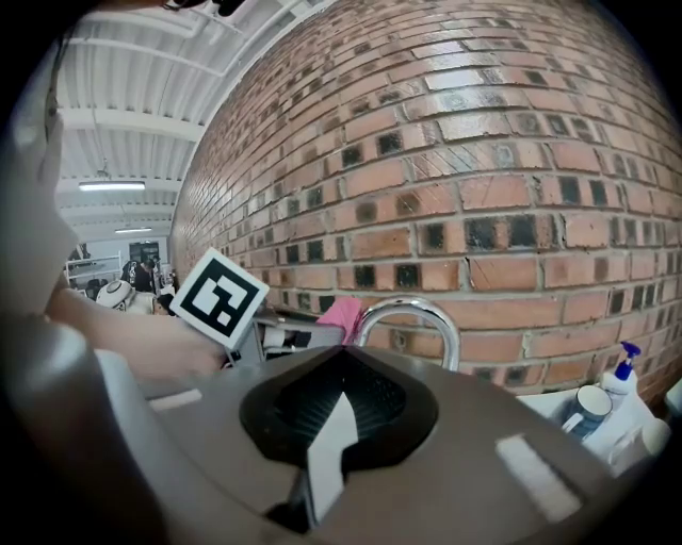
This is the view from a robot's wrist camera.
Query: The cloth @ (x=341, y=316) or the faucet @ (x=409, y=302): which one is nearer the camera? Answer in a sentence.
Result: Between the cloth @ (x=341, y=316) and the faucet @ (x=409, y=302), the one more in the foreground is the faucet.
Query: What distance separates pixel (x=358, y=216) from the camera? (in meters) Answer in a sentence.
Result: From the lens, pixel (x=358, y=216) is about 0.293 meters away.
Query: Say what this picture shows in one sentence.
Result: It is a wide-angle view over a grey gripper toward a curved metal faucet beside a brick wall, with mugs and a pump bottle off to the right.
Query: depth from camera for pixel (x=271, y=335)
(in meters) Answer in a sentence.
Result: In camera coordinates, pixel (x=271, y=335) has a depth of 0.147 meters.
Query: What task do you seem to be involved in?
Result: Possibly something at a sink
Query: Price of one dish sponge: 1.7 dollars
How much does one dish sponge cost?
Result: One dish sponge costs 1.7 dollars.
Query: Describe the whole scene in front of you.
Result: A brick wall with reddish and dark bricks fills much of the view, with a curved chrome faucet and a pink cloth in front of it. On the right are mugs and a bottle with a blue pump top on a white surface. On the left are a person's arm, a black and white square marker, and a room with a white ceiling and lights.
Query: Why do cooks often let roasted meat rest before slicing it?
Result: Resting helps the meat keep more of its juices when it is cut.
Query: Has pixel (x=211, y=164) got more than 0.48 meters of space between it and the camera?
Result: Yes.
